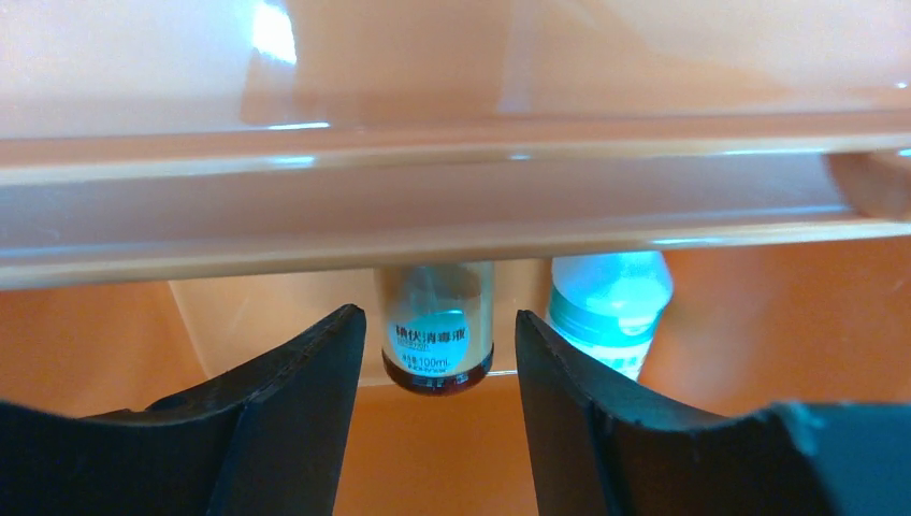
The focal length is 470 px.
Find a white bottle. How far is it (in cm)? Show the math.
Position in the image: (611, 290)
Endpoints: (552, 277), (656, 320)
Span in pixels = √((656 − 552)² + (320 − 277)²) = 113 px
Real span ≈ 4.2 cm
Distance from the camera = focal length × real span ÷ span in pixels = 470 × 4.2 ÷ 113 = 17.5 cm
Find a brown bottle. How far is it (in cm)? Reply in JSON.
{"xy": [434, 296], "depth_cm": 12.2}
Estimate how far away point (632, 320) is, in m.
0.173
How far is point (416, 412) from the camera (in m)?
0.225
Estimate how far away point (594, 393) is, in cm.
7.9
